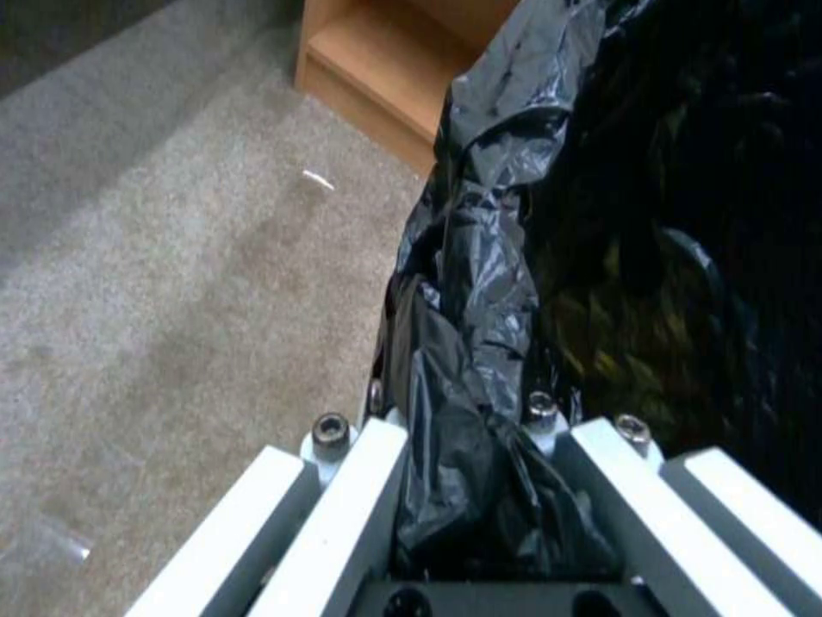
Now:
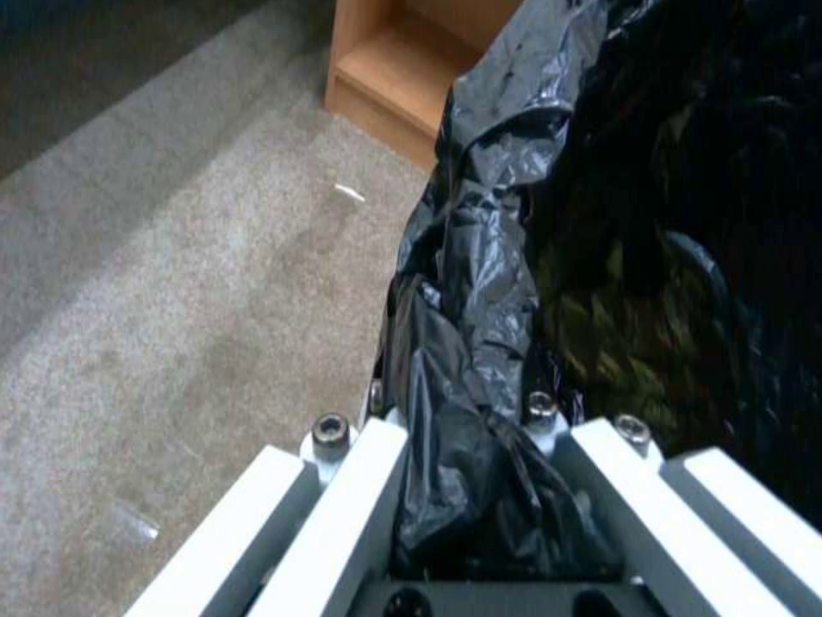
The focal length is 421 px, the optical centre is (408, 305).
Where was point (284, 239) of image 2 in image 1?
[245, 228]
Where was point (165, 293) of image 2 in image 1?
[109, 282]
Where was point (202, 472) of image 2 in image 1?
[145, 483]
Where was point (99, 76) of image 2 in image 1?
[40, 34]
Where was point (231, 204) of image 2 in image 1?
[188, 187]
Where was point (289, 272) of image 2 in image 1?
[250, 264]
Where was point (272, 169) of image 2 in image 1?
[235, 150]
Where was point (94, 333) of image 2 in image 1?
[23, 325]
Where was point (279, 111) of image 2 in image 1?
[245, 88]
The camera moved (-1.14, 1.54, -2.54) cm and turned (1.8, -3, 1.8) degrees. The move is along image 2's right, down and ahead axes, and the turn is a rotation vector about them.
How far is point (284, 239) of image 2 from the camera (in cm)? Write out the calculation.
Same point in image 1: (245, 228)
Lens distortion: small, but non-square pixels can throw off triangulation
Depth ≈ 56.3 cm
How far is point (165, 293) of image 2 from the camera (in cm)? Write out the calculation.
Same point in image 1: (109, 282)
Lens distortion: small
Corrected for the turn = (109, 282) rotated by (-1.8, 3, -1.8) degrees = (141, 305)
Shift in x = 141 − 165 = -24 px
Pixels from centre = 141 − 408 = -267 px
Depth = (focal length × move right − pixels from centre × move ahead) / shift = (421 × (-1.14) − (-267) × (-2.54)) / (-24) = (-479.94 − 678.18) / (-24) = -1158.12 / (-24) = 48.3 cm
